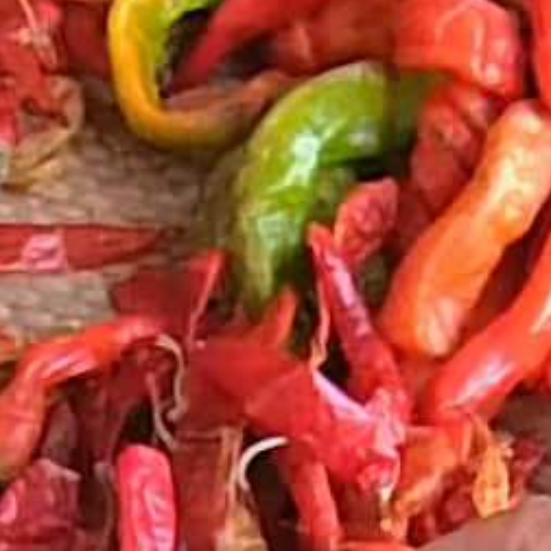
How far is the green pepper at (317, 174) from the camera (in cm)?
41.9
